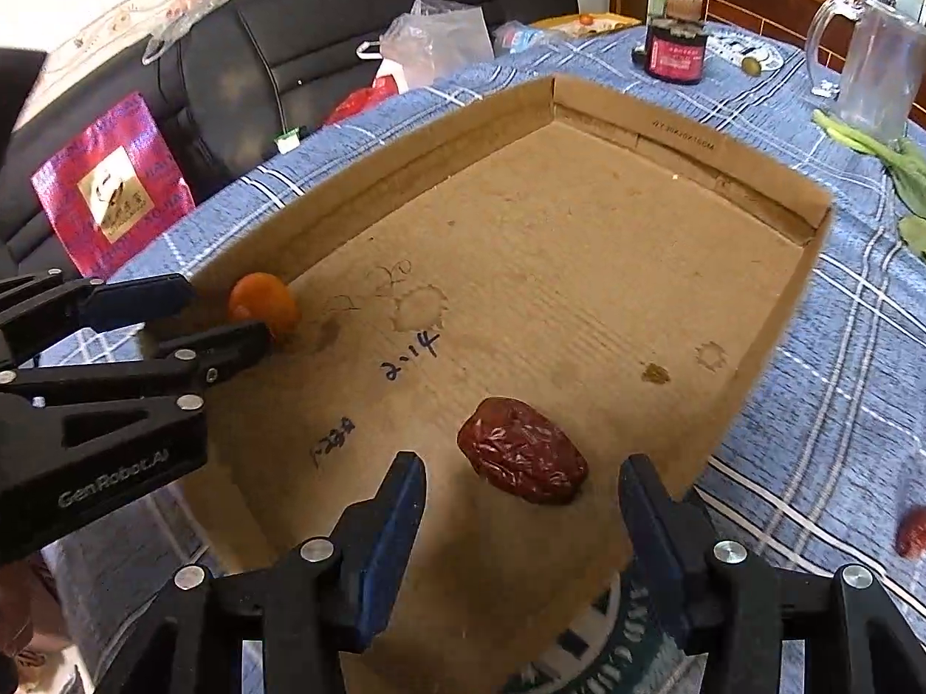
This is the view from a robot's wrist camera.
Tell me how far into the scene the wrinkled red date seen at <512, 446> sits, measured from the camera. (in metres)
about 0.139 metres

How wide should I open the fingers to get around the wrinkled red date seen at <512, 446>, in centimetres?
about 2.7 centimetres

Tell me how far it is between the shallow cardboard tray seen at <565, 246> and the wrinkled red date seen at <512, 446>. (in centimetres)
about 11.7 centimetres

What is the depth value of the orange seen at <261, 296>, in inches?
about 6.8 inches

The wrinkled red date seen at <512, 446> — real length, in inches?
about 1.6 inches

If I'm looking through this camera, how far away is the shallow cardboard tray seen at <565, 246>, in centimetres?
about 22.1 centimetres

